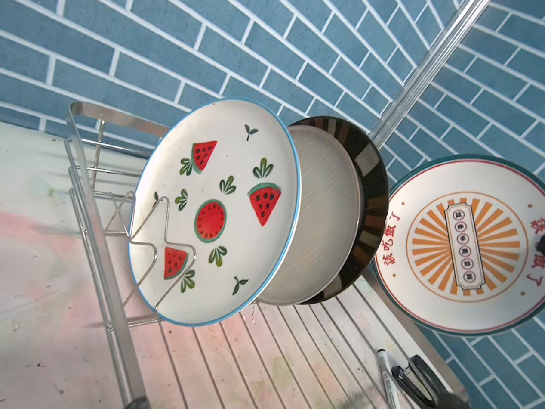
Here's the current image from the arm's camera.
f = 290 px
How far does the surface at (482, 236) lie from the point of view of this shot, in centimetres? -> It's about 27 centimetres away.
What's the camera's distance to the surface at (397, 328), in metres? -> 0.53 metres or so.
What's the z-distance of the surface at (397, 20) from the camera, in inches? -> About 23 inches from the camera.
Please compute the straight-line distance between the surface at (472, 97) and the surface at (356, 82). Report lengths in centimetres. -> The distance is about 25 centimetres.
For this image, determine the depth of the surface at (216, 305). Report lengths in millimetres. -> Maybe 248 millimetres.
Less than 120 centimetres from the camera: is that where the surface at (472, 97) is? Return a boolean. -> true
